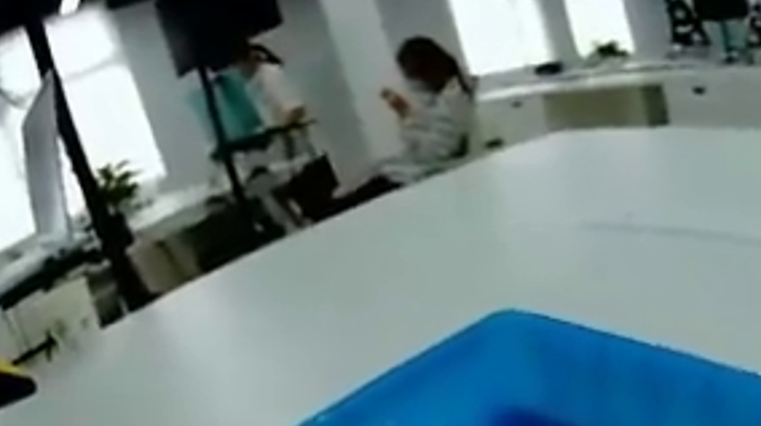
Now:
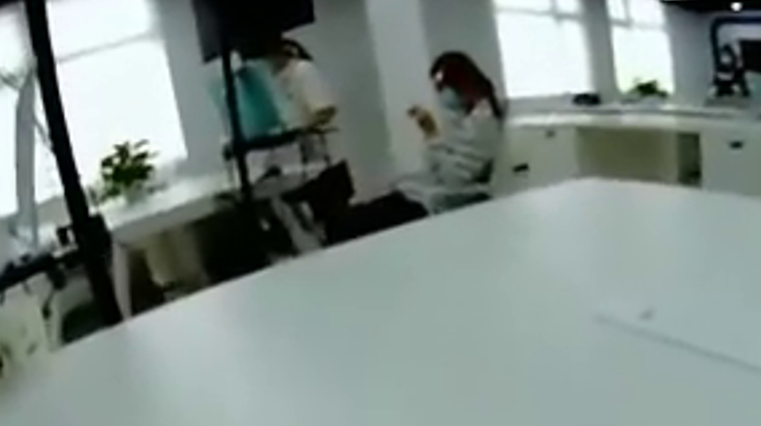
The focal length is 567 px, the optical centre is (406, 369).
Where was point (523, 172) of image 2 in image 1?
[497, 146]
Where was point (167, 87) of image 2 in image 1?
[138, 108]
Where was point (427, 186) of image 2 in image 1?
[407, 166]
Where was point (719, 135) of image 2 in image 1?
[680, 83]
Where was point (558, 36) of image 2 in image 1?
[513, 10]
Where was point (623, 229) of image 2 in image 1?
[598, 163]
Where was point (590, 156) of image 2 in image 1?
[559, 117]
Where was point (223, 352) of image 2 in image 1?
[266, 298]
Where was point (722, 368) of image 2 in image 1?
[695, 241]
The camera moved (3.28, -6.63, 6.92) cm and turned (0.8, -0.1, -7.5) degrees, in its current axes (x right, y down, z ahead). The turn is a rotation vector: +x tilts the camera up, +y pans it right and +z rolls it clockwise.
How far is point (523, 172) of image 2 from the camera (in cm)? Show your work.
Same point in image 1: (497, 146)
Lens distortion: too large to triangulate
Estimated depth ~ 322.6 cm
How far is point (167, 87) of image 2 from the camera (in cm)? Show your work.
Same point in image 1: (138, 108)
Lens distortion: too large to triangulate
Estimated depth ~ 360.8 cm
